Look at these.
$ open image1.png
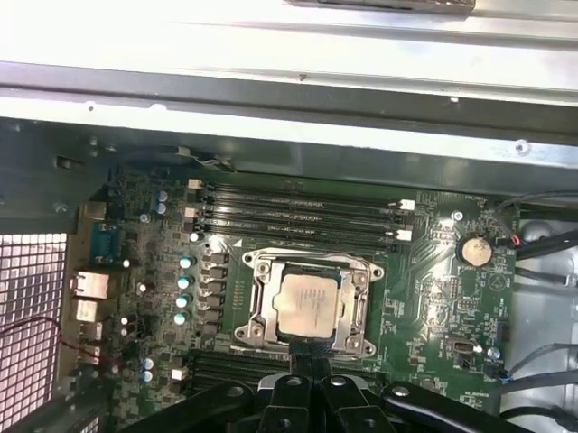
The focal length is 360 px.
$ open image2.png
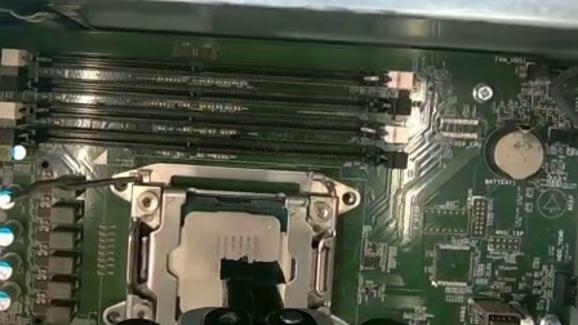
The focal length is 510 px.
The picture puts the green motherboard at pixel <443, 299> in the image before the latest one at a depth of 10.2 inches.
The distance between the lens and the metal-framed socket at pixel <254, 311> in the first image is 10.3 inches.
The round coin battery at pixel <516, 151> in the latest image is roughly 1.0 inches across.
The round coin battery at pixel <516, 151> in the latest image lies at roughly 8.1 inches from the camera.
